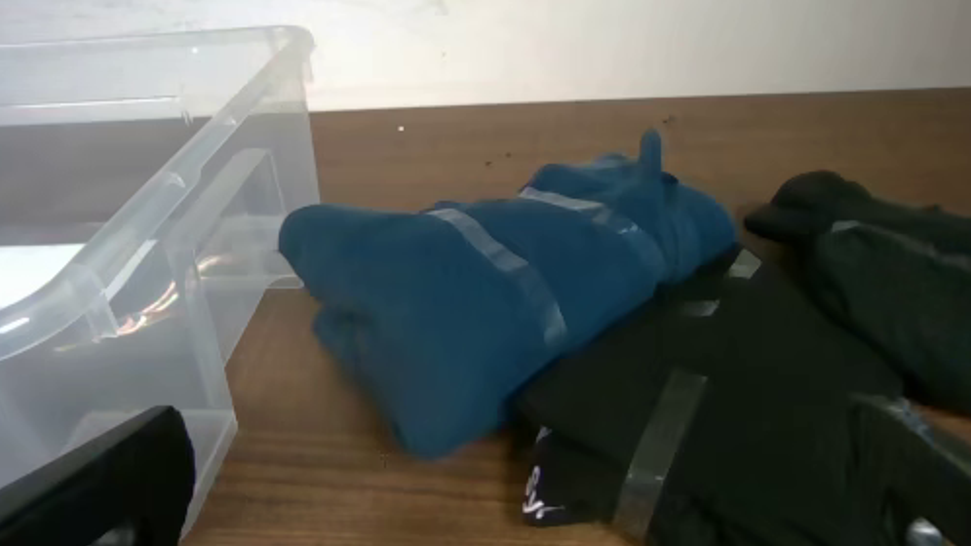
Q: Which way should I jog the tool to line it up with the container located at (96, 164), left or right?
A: left
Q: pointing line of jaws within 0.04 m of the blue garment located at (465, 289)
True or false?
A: false
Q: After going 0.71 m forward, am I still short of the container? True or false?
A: false
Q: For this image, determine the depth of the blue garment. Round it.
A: 0.26 m
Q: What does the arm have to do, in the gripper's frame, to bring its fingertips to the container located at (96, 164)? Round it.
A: left by 0.26 m / down by 0.07 m / forward by 0.31 m
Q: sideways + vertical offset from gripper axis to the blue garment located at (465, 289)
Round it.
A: left by 0.01 m / down by 0.07 m
